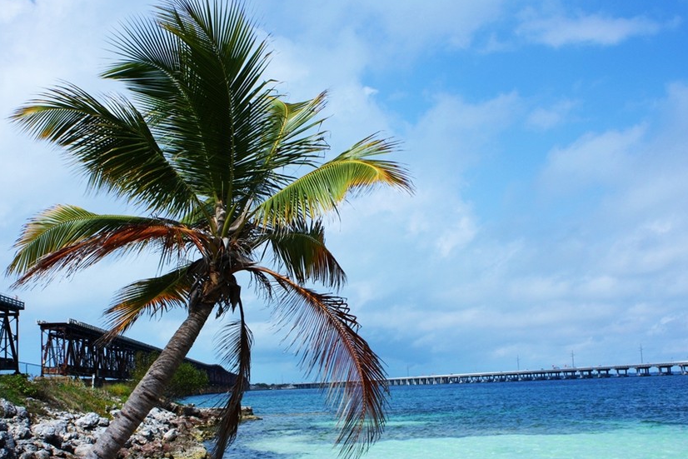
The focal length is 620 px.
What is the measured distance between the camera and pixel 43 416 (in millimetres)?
19406

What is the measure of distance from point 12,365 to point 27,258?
44253 millimetres

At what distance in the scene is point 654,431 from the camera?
33.3 m

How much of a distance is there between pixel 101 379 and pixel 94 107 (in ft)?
176

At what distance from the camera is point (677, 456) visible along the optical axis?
24.3m

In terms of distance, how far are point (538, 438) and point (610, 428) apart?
7110 mm

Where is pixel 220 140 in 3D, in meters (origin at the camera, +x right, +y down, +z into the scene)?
(-1.24, -0.89, 6.21)

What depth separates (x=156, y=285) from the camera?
6.42 m

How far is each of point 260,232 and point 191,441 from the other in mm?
20862

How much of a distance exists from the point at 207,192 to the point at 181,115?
85cm

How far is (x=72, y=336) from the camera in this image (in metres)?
50.4

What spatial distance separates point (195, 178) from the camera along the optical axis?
6525mm

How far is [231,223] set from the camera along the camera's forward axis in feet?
20.9

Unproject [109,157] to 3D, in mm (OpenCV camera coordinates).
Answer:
(-2355, -728, 6185)

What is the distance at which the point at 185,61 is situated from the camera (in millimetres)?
6007

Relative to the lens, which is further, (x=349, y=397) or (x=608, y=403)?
(x=608, y=403)

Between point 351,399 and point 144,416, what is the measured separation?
6.27 feet

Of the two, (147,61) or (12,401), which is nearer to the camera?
(147,61)

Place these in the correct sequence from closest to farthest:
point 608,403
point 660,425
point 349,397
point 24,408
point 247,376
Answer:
point 349,397
point 247,376
point 24,408
point 660,425
point 608,403

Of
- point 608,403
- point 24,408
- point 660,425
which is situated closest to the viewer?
point 24,408

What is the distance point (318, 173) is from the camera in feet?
20.3

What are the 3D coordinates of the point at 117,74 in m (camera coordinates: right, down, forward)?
(-2.27, -1.55, 6.17)

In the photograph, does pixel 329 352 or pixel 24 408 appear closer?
pixel 329 352
